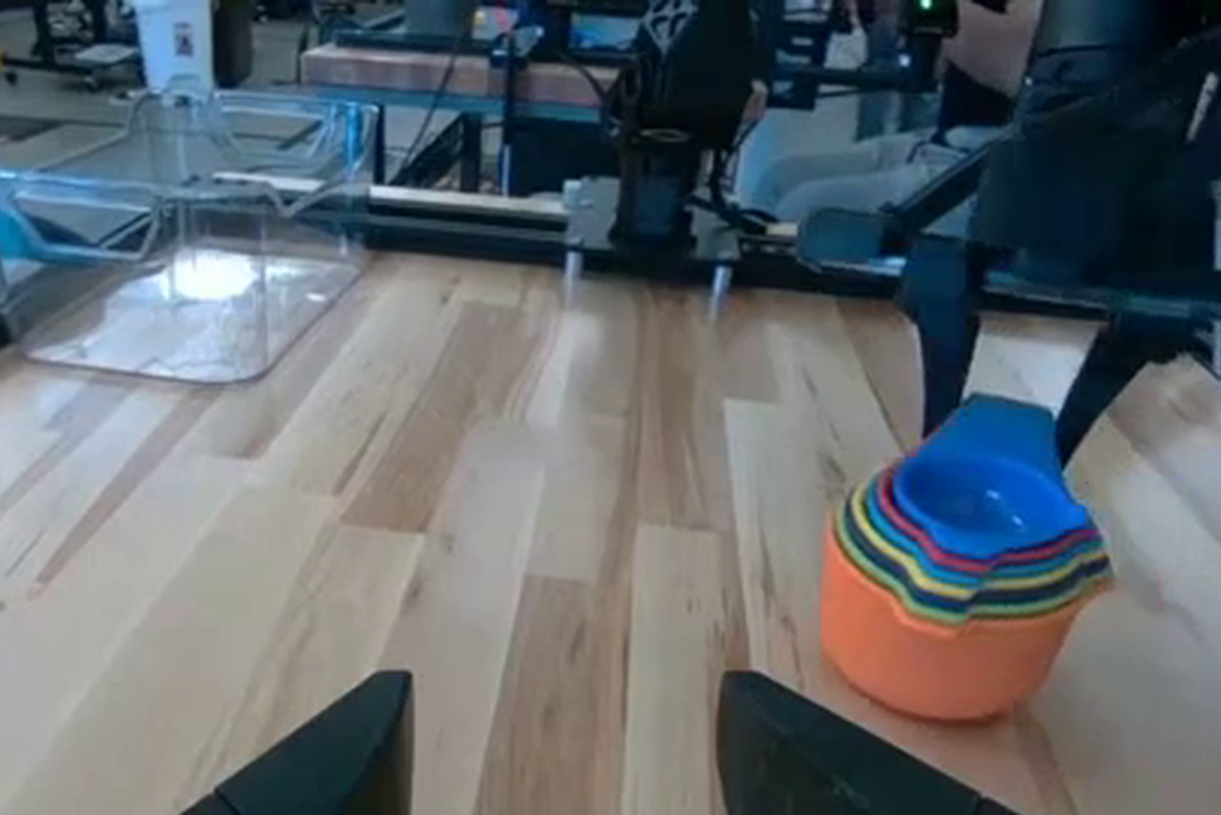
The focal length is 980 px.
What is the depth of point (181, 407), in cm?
50.2
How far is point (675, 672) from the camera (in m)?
0.348
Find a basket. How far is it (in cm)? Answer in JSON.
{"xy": [166, 245], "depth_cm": 48.7}
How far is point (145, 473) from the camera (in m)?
0.445
